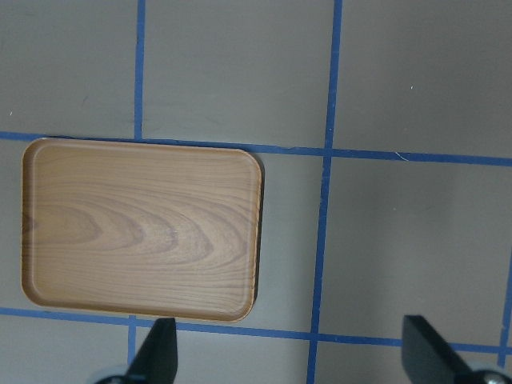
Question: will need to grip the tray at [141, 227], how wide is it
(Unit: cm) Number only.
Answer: 31.5

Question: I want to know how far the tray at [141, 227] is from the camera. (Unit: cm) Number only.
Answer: 48.8

